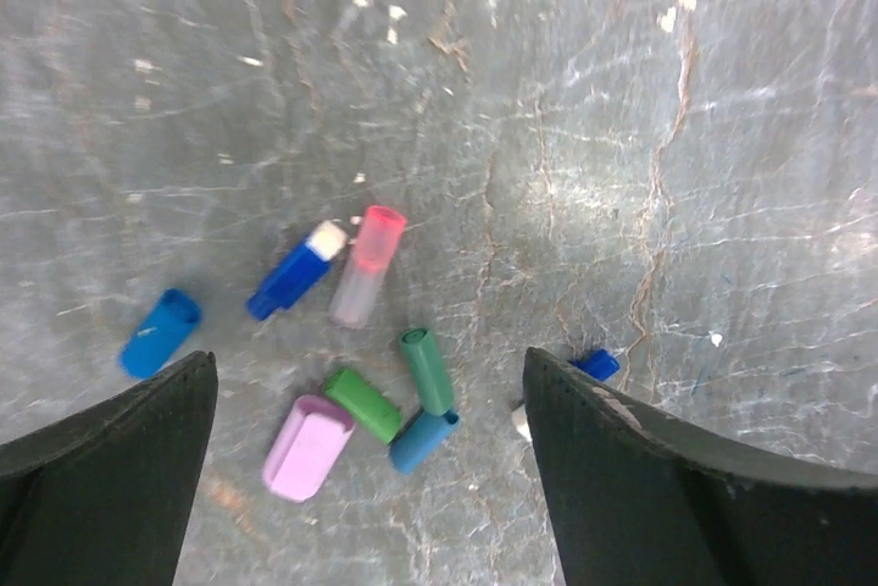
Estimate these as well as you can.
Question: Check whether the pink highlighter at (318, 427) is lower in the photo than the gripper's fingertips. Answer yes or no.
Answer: Yes

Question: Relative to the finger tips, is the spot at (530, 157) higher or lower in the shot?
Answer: Higher

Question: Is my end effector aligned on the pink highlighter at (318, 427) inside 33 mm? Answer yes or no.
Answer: No

